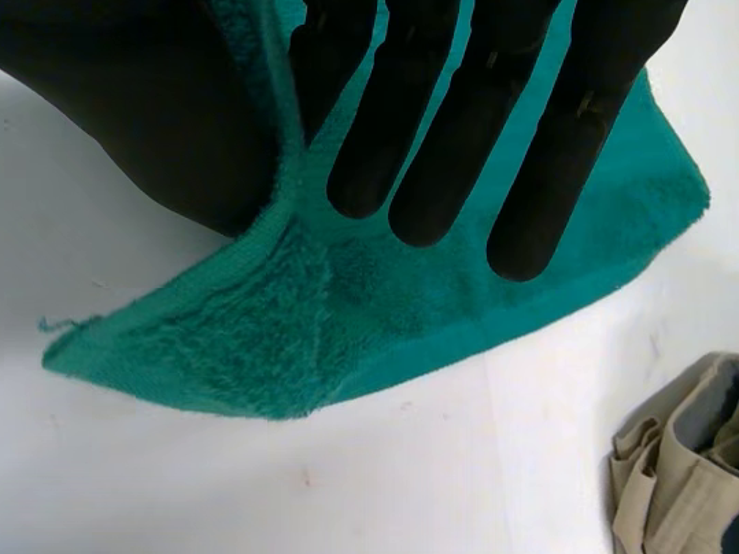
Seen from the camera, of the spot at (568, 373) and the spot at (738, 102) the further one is the spot at (738, 102).
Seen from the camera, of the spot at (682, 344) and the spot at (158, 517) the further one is the spot at (682, 344).
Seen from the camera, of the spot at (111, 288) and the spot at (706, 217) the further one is the spot at (706, 217).
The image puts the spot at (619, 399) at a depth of 0.337m.
